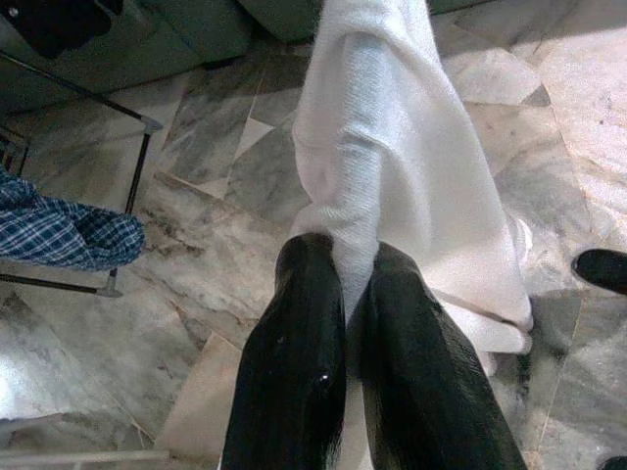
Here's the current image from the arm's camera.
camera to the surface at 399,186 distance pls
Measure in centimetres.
9.6 centimetres
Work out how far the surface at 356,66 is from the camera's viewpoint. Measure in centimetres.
7.5 centimetres
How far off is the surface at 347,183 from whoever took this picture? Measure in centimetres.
7.4 centimetres
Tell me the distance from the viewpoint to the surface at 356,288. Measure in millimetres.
73 millimetres
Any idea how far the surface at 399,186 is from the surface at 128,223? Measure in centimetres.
62.1 centimetres
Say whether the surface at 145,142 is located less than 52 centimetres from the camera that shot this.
No
